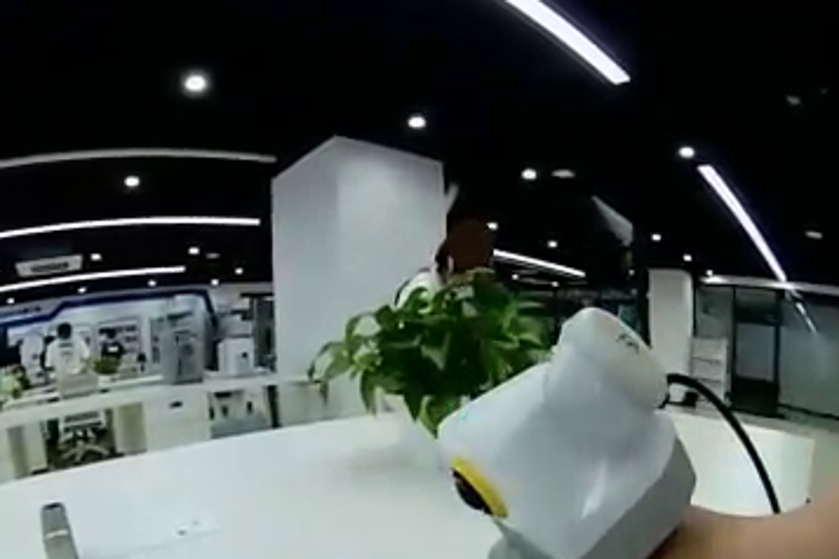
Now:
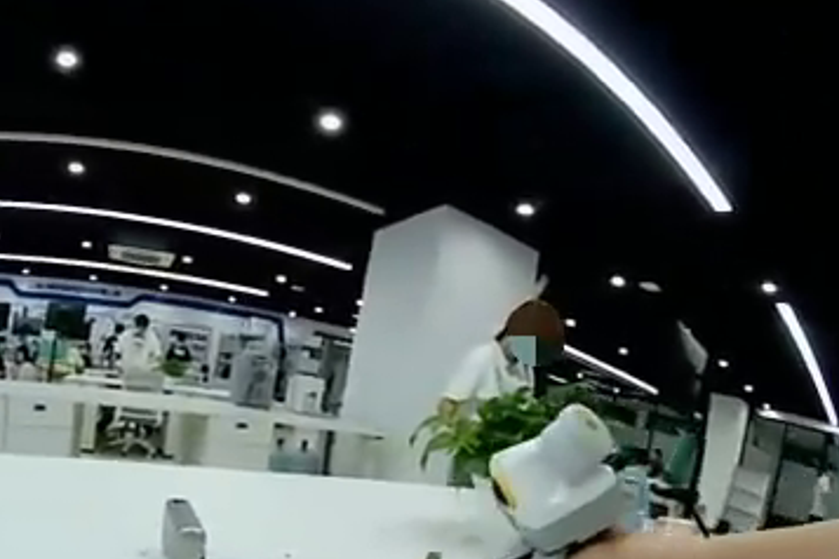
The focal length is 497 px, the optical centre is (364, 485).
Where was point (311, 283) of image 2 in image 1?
[224, 246]
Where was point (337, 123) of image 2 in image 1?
[202, 82]
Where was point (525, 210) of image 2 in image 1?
[417, 123]
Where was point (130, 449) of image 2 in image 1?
[83, 457]
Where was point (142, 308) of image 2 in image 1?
[64, 317]
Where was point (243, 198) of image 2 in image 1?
[132, 181]
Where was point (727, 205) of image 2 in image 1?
[624, 75]
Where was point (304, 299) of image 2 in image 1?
[222, 264]
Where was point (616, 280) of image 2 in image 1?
[528, 174]
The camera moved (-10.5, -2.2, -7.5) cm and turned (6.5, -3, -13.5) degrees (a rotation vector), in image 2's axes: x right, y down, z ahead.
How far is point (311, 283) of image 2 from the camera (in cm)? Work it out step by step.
In image 1: (224, 246)
Lens distortion: too large to triangulate
Depth by eye ≈ 513.4 cm
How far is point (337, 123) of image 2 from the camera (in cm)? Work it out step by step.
In image 1: (202, 82)
Lens distortion: too large to triangulate
Depth by eye ≈ 245.7 cm
